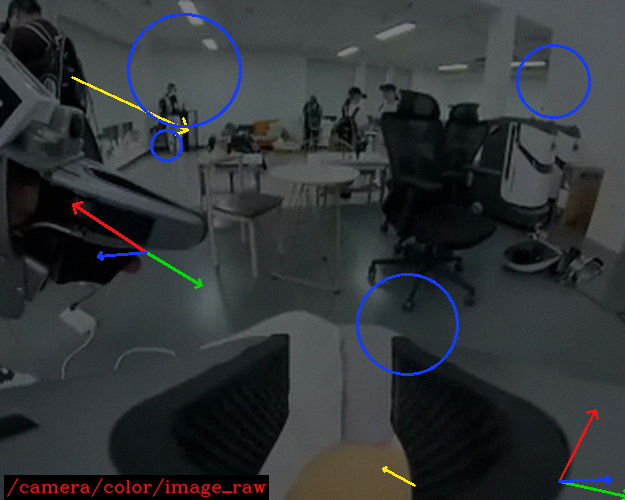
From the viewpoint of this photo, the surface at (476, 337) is 135 cm away.
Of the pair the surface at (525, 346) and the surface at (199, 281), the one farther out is the surface at (199, 281).
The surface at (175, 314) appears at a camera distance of 149 cm.
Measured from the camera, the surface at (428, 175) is 165 cm away.
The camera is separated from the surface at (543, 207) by 238 cm.
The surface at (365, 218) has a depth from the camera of 265 cm.
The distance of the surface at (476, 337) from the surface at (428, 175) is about 93 cm.
